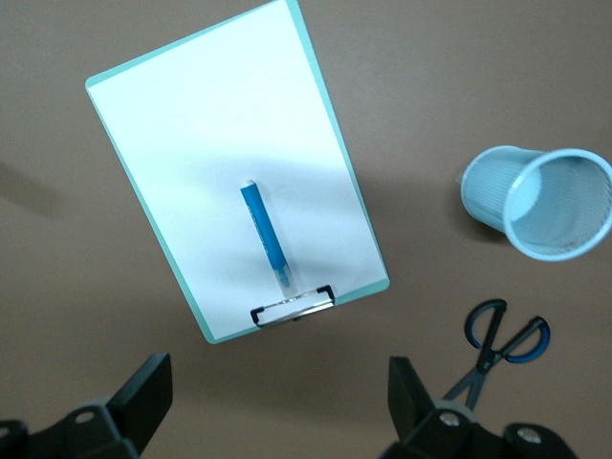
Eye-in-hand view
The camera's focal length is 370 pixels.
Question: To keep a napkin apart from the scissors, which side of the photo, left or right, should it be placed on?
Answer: Left

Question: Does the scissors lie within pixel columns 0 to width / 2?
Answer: No

